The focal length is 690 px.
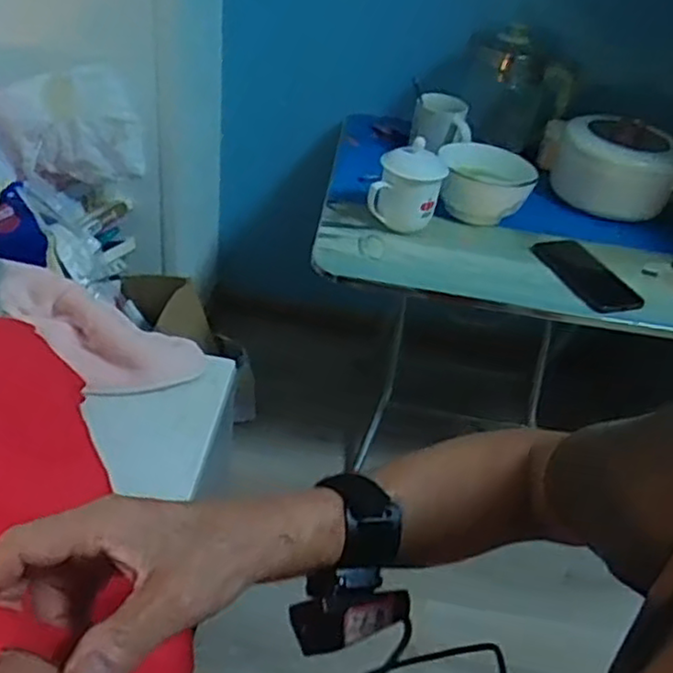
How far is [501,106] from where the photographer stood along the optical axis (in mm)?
1202

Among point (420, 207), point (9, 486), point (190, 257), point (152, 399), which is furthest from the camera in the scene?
point (190, 257)

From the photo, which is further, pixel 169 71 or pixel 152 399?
pixel 169 71

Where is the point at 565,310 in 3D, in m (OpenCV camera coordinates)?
(0.293, -0.033, 0.884)

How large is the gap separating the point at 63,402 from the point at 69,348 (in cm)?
13.3

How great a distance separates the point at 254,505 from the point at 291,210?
125.7cm

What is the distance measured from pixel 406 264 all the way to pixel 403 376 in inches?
13.31

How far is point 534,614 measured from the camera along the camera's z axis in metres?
1.077

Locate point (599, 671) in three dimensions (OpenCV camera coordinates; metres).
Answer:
(0.392, 0.500, 1.030)

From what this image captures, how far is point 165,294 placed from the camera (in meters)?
1.094

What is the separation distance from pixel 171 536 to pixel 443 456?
18.0 cm

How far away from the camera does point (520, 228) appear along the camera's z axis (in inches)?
41.27

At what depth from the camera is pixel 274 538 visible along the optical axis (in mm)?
352

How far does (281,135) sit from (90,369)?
78.5 centimetres

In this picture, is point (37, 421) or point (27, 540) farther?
point (37, 421)

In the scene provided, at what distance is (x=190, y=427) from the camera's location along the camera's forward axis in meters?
0.754

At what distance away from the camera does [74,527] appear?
0.314 m

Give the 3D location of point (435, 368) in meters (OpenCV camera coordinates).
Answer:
(0.179, 0.058, 1.255)

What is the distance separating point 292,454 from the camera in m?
1.266

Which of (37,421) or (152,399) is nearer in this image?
(37,421)

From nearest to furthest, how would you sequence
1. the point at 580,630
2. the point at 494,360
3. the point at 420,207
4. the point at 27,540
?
the point at 27,540, the point at 420,207, the point at 580,630, the point at 494,360

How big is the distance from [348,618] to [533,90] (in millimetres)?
1024

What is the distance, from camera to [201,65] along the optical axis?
1.232 m
